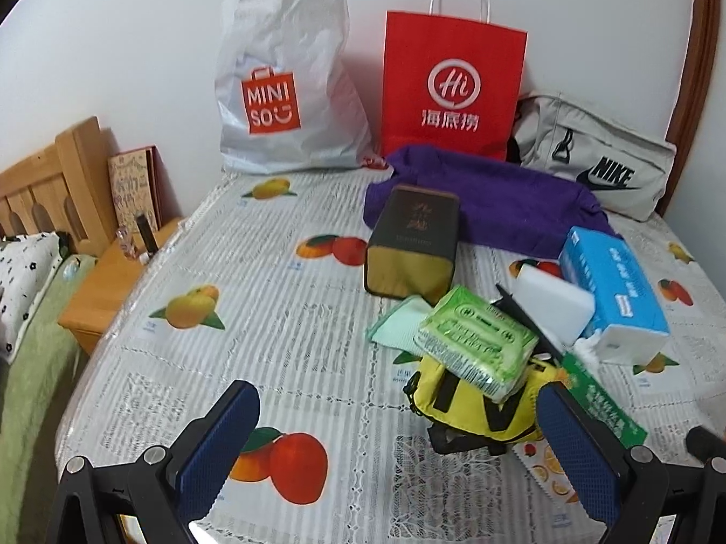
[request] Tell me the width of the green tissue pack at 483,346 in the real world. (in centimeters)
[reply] 5.4 centimeters
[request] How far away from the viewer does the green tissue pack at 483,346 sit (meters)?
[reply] 0.210 meters
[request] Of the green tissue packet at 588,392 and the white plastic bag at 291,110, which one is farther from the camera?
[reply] the white plastic bag
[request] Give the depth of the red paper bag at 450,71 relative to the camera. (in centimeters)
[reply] 44.4 centimeters
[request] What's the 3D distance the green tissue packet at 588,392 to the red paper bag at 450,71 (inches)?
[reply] 19.2 inches
